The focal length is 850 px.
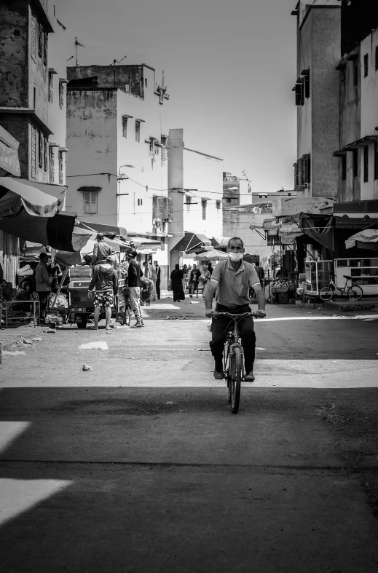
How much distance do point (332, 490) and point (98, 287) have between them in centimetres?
1545

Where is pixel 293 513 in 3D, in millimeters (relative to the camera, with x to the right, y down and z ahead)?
(646, 1400, 5223)

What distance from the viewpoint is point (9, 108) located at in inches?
1120

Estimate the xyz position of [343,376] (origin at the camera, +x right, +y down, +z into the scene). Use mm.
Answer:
(2176, 1273, 11945)

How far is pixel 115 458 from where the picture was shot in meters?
6.75

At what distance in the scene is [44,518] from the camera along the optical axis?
5.11 meters

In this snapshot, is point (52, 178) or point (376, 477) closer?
point (376, 477)

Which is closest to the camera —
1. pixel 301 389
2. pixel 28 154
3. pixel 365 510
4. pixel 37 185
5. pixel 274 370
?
pixel 365 510

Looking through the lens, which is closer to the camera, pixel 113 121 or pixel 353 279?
pixel 353 279

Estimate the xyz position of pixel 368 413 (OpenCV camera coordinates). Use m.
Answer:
(1.89, 1.33, 8.89)

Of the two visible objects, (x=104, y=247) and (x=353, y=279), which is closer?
(x=104, y=247)

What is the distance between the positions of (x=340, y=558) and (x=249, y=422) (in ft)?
12.7

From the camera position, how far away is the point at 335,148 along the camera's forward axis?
147 ft

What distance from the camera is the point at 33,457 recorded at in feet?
22.2

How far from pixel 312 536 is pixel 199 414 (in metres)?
3.98

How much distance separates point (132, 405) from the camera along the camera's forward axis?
9289 mm

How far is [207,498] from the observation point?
18.2 feet

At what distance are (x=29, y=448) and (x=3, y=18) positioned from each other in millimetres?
24544

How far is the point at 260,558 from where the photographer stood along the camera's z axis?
14.5 feet

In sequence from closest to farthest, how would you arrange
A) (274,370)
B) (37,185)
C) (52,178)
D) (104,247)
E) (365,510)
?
(365,510), (274,370), (37,185), (104,247), (52,178)

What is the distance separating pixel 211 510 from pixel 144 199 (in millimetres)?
61328

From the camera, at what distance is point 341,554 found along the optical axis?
4496mm

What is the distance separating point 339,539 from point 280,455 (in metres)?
2.12
